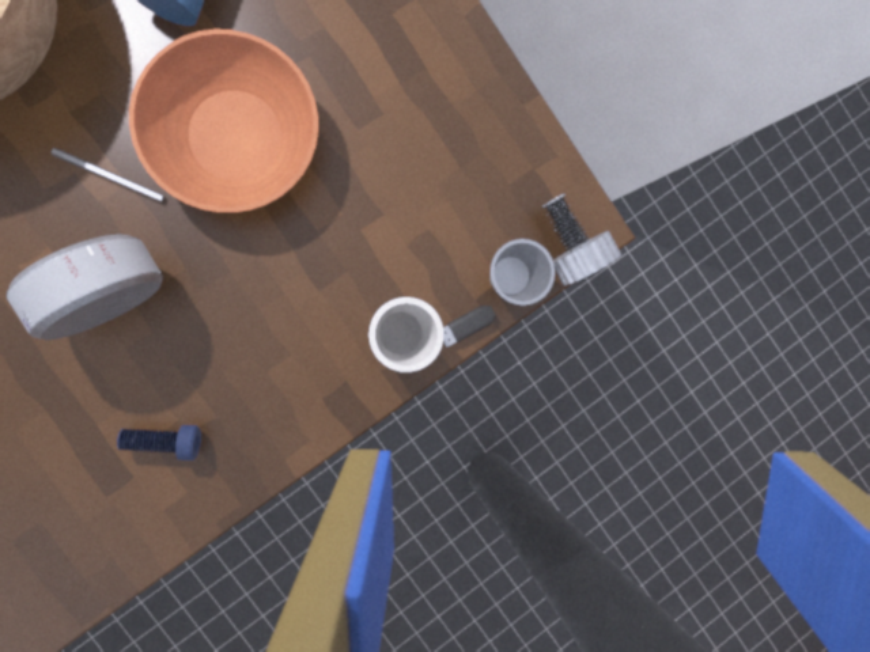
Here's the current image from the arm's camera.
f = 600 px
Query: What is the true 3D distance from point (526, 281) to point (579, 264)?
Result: approx. 5.0 centimeters
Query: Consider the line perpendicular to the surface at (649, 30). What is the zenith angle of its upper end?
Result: approx. 90°
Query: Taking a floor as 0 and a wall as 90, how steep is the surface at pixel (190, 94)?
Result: approx. 38°
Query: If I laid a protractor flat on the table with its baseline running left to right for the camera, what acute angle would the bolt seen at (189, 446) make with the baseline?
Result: approx. 4°
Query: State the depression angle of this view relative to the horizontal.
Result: approx. 83°
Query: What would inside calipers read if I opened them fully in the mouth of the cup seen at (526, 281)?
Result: approx. 4.2 centimeters
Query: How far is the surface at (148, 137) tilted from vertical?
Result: approx. 29°
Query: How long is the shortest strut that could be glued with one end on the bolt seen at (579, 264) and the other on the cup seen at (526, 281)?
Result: approx. 0.6 centimeters
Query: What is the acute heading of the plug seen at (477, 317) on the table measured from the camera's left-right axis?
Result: approx. 28°
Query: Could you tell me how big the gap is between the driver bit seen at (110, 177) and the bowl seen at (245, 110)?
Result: approx. 2.1 centimeters
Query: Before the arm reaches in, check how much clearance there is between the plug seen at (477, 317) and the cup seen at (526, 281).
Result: approx. 1.1 centimeters
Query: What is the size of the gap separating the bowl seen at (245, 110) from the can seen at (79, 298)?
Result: approx. 3.6 centimeters
